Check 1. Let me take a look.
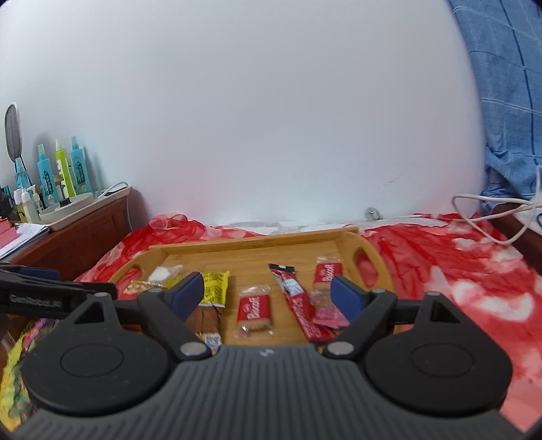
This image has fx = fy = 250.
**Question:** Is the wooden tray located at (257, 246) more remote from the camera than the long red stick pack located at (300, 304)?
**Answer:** Yep.

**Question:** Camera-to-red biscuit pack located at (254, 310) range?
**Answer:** 26.2cm.

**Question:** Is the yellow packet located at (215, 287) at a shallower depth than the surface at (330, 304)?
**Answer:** Nope.

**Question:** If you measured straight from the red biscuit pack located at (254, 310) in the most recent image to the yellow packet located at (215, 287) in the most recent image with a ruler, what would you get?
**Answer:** 6.2cm.

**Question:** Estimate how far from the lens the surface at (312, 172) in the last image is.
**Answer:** 56.4cm.

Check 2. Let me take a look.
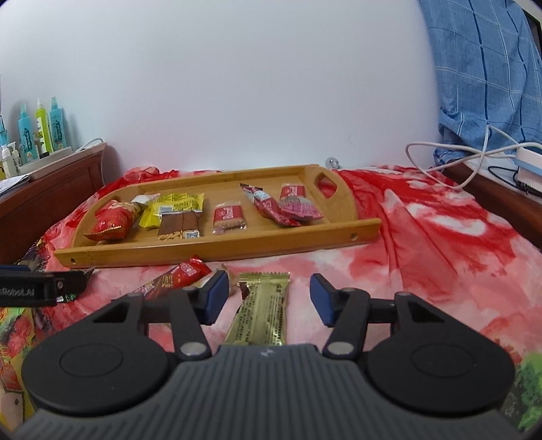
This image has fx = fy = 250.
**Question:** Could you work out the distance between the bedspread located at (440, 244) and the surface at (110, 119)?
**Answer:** 83.3cm.

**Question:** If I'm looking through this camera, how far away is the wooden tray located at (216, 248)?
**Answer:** 23.7cm.

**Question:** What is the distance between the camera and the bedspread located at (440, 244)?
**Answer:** 23.0cm.

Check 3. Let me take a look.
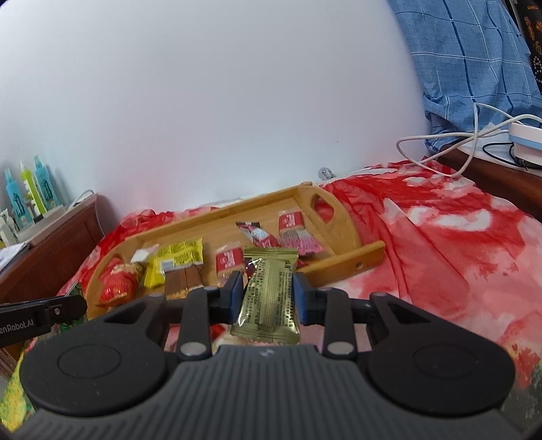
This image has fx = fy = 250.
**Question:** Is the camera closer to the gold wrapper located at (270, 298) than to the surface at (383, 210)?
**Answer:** Yep.

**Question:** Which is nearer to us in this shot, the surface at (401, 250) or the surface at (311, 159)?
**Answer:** The surface at (401, 250).

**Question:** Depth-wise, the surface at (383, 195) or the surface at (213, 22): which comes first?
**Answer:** The surface at (383, 195).

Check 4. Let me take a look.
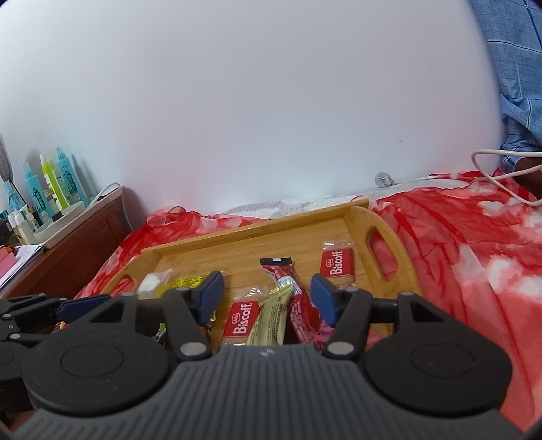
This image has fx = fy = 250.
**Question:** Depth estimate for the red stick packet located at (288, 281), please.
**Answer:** 23.1cm.

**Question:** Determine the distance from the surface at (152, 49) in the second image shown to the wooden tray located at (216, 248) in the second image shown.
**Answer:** 62.5cm.

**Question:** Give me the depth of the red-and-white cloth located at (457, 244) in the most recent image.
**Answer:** 22.0cm.

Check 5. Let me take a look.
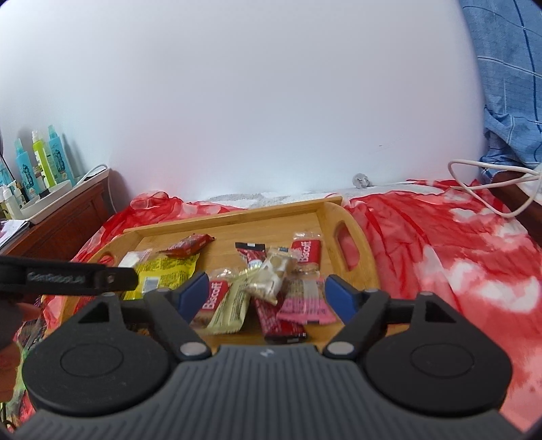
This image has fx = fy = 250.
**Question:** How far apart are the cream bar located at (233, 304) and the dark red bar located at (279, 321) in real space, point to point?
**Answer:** 4.5cm.

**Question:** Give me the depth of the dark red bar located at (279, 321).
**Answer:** 18.7cm.

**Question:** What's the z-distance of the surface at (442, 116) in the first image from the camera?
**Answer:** 44.0cm.

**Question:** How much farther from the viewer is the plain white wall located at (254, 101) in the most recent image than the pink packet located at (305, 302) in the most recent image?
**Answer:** 29.5cm.

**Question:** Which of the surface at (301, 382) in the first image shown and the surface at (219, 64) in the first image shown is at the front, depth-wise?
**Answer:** The surface at (301, 382) in the first image shown.

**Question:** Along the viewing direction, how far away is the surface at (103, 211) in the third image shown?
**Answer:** 67.8cm.

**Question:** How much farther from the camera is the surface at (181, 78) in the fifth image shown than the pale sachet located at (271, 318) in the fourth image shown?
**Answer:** 29.1cm.

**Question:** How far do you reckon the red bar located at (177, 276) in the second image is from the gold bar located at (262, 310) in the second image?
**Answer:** 8.3cm.

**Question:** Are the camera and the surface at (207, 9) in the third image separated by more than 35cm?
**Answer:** Yep.

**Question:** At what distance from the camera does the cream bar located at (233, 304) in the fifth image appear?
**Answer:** 20.9cm.

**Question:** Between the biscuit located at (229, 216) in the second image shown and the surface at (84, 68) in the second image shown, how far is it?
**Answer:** 75.4cm.

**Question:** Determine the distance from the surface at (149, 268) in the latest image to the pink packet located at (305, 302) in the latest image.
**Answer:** 19.5cm.

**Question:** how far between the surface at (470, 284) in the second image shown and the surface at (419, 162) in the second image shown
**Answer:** 50.9cm.

